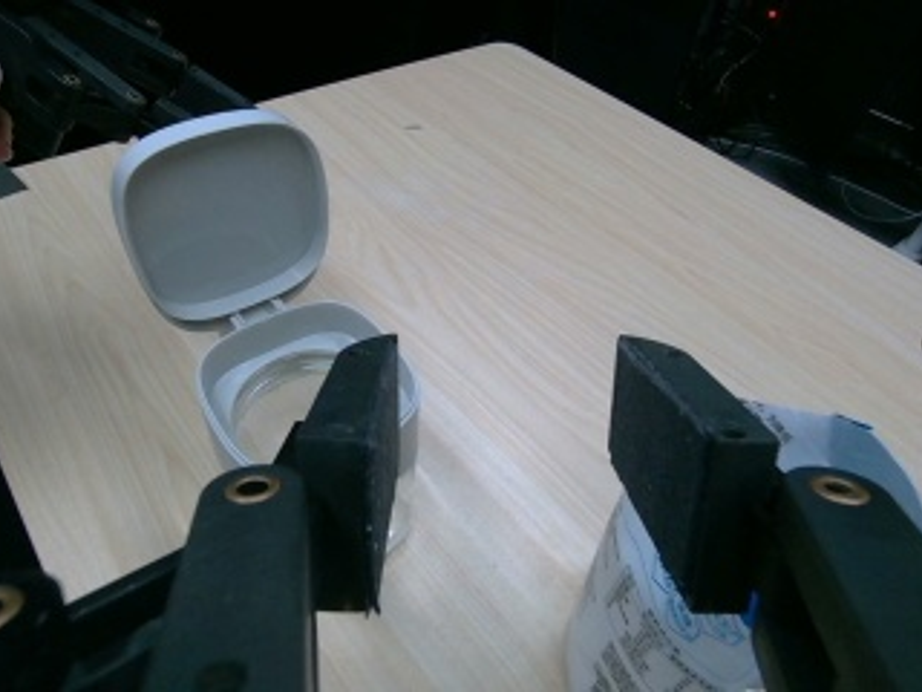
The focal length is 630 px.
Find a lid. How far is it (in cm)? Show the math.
Location: (220, 194)
Endpoints: (124, 245), (323, 179)
Apparent size = √((323 − 124)² + (245 − 179)²) = 210 px
Physical size ≈ 7.3 cm
Distance from the camera = focal length × physical size ÷ apparent size = 630 × 7.3 ÷ 210 = 21.9 cm
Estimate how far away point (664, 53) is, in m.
1.55
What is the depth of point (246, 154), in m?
0.22
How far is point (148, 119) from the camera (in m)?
0.25
